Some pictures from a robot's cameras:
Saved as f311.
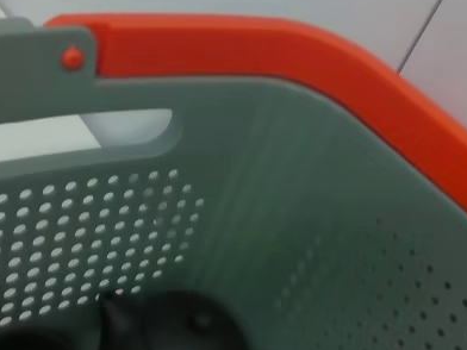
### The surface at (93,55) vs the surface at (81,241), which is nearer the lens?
the surface at (93,55)

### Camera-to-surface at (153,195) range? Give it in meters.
0.340m

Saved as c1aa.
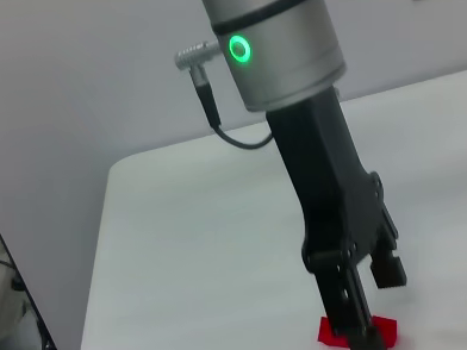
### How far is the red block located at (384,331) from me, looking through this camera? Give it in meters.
0.449m

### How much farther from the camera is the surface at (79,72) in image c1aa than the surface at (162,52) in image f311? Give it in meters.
0.472m

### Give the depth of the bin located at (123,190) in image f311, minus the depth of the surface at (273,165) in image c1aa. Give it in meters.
-0.377m

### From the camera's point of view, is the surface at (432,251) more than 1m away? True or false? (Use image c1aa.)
false

